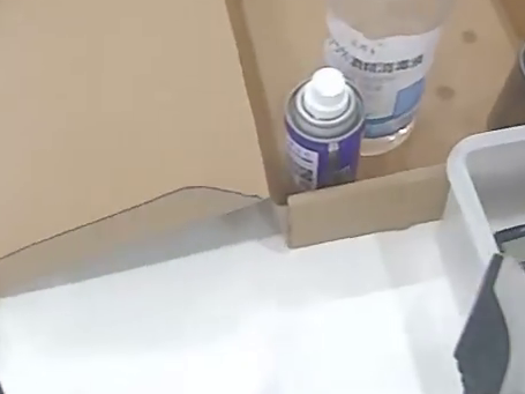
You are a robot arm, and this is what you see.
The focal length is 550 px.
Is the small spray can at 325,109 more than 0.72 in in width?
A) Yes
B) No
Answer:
A
